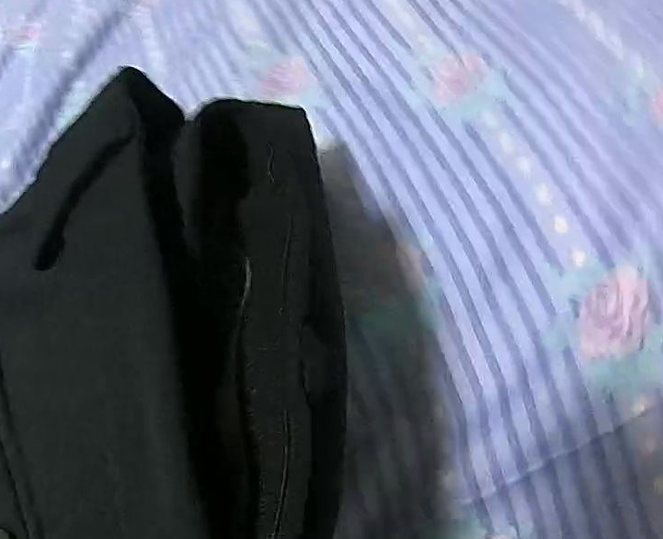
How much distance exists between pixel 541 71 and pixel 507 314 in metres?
0.078

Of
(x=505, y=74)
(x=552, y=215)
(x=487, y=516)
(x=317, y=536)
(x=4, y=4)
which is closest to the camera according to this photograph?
(x=317, y=536)

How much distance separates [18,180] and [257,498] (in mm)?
249

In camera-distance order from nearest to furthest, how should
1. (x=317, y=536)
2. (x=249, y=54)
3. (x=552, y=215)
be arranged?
(x=317, y=536)
(x=552, y=215)
(x=249, y=54)

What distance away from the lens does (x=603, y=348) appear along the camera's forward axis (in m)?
0.125

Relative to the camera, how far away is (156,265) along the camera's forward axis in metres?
0.125

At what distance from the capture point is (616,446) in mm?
114

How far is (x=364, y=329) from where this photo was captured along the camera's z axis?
0.490ft

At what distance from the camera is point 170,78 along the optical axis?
0.232 meters

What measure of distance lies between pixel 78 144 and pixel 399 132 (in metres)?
0.100

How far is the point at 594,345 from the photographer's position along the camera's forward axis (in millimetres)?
126

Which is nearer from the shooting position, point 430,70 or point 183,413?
point 183,413

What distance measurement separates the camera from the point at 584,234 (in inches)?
5.38

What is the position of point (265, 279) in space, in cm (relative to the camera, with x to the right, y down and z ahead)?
(-1.4, 0.2, 11.6)

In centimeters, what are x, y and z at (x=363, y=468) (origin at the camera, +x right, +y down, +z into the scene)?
(0.9, 5.0, 13.5)

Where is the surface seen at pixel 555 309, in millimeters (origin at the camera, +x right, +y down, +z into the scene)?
(57, 7, 133)

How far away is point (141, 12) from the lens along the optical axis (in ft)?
0.889

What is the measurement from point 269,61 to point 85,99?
0.116 m

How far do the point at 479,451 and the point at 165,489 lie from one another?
7.5 centimetres

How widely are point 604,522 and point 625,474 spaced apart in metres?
0.012

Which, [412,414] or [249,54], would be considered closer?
[412,414]

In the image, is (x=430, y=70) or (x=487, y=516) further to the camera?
(x=430, y=70)

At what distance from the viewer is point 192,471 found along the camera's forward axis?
99 millimetres
